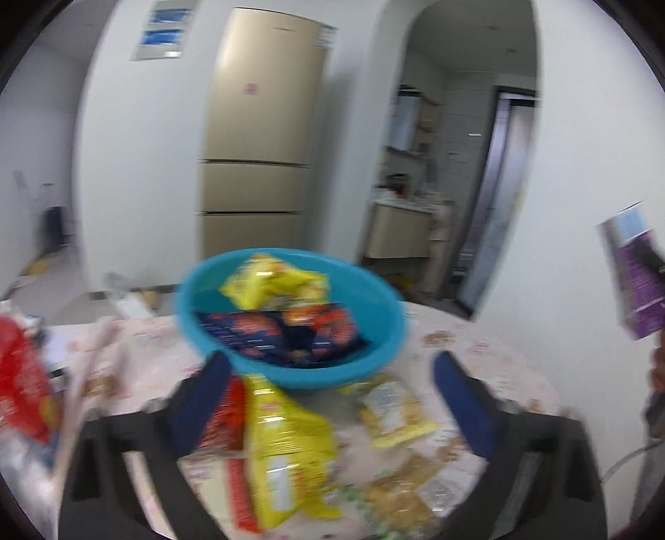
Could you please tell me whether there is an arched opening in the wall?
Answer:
Yes, there is.
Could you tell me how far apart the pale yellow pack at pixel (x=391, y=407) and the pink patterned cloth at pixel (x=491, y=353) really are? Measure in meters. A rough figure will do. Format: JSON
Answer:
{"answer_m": 0.4}
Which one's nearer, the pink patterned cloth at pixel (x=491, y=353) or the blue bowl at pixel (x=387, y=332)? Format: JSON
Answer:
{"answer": "blue bowl"}
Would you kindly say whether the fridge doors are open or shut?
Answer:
The fridge doors are shut.
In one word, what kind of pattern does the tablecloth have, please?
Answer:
Floral
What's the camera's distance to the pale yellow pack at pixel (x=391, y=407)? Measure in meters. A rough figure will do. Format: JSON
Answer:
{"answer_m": 0.3}
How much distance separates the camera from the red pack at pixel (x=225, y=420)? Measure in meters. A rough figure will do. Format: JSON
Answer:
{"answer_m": 0.2}
